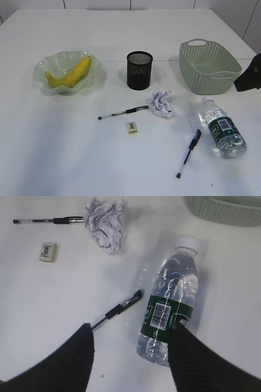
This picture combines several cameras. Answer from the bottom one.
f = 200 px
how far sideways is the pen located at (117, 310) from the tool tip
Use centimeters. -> left 1.6
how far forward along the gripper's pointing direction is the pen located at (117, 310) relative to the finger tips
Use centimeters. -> 17.3
